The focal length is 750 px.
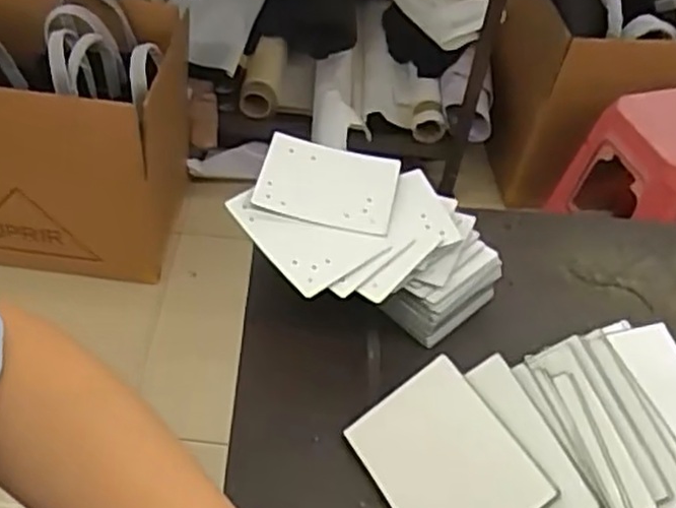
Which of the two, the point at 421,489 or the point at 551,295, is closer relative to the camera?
the point at 421,489

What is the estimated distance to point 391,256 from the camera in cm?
52.2

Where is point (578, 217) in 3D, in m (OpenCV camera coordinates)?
(0.209, -0.032, 0.675)

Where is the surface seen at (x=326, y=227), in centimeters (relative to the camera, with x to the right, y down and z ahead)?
(-0.9, -2.0, 53.6)

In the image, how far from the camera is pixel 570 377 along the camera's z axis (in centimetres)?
47.7

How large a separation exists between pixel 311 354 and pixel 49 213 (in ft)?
4.096

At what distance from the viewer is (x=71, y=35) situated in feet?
4.946

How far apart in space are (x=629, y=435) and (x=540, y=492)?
0.233 feet

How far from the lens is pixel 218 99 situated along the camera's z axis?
1865 millimetres

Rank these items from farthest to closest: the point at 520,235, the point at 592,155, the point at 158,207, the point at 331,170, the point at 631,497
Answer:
the point at 592,155
the point at 158,207
the point at 520,235
the point at 331,170
the point at 631,497

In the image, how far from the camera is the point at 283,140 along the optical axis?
570mm

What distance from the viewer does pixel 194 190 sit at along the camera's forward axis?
75.17 inches

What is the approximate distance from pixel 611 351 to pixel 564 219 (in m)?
0.192

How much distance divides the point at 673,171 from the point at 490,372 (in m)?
1.284

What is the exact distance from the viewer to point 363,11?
2.169 m

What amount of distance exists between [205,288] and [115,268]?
0.731ft

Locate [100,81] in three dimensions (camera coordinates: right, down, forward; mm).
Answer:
(-508, -369, 1547)

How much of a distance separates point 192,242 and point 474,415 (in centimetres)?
143.8

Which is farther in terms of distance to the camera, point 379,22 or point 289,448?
point 379,22

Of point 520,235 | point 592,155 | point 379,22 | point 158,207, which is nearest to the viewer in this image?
point 520,235

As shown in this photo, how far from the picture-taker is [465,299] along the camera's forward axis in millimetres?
552

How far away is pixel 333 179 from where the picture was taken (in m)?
0.556

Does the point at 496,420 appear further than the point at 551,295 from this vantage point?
No
